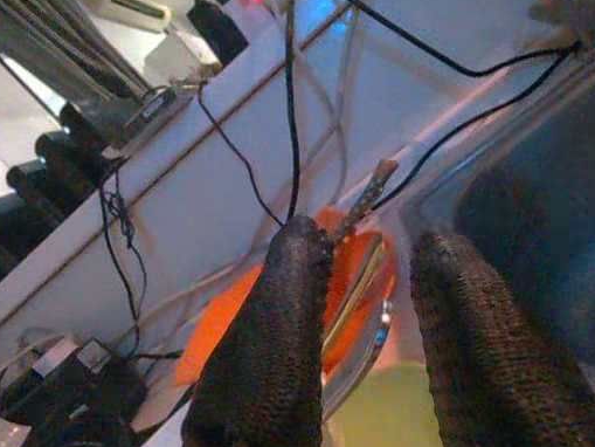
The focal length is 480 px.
- Give me the depth of the point at (76, 188).
- Approximately 0.65 m.
- How far does the camera sit from the point at (177, 360)?
- 0.63 m.
- Tell me whether the point at (272, 305) is closer to the camera than the point at (91, 371). Yes or no?
- yes
- Estimate the real-world distance between the point at (177, 360) and the point at (76, 188).
- 0.27 m or so.
- distance camera the point at (78, 199)
- Close to 0.66 m.
- If I'm looking through this camera, how far away is the point at (580, 194)?
- Roughly 0.44 m.
- What's the depth of the point at (531, 243) in this frame?
- It's roughly 0.44 m from the lens.
